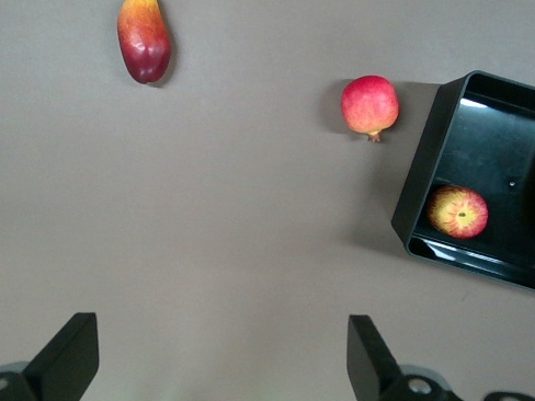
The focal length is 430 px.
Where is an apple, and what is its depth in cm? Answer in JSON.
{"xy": [458, 213], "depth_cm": 56.9}
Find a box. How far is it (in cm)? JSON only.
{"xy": [492, 125], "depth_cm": 61.3}
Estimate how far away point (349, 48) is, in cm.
60.3
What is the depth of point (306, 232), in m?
0.650
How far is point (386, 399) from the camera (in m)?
0.101
